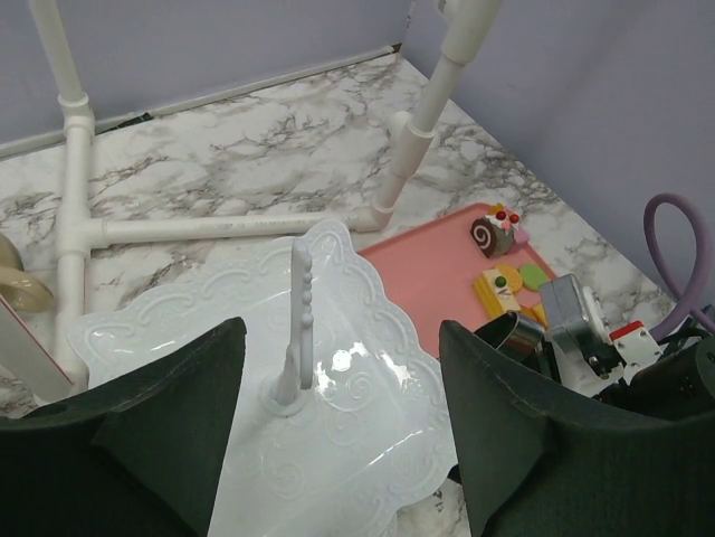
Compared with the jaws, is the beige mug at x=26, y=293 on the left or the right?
left

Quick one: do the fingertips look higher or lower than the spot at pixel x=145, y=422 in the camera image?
higher

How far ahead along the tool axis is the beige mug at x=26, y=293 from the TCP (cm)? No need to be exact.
15

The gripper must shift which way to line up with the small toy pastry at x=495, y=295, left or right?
right

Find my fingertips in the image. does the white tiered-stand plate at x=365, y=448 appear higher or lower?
lower

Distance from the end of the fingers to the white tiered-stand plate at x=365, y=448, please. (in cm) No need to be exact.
8

